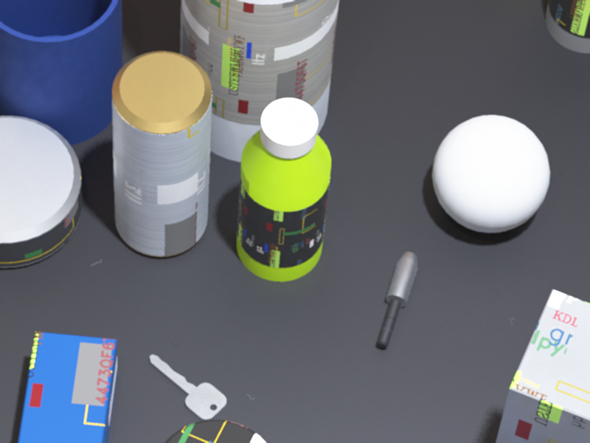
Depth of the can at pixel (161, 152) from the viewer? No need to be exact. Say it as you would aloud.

One hundred thirty-six centimetres

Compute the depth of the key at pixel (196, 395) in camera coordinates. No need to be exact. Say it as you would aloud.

One hundred forty-one centimetres

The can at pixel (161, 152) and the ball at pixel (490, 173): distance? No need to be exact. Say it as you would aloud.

Nineteen centimetres

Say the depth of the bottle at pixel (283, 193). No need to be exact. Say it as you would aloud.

One hundred thirty-eight centimetres

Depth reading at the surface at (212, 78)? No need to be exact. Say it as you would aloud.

One hundred forty-four centimetres

